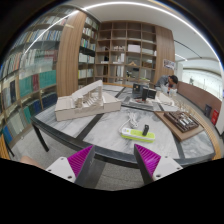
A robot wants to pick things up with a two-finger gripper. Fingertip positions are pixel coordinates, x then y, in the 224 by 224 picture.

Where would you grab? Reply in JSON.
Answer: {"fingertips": [[140, 129], [150, 131]]}

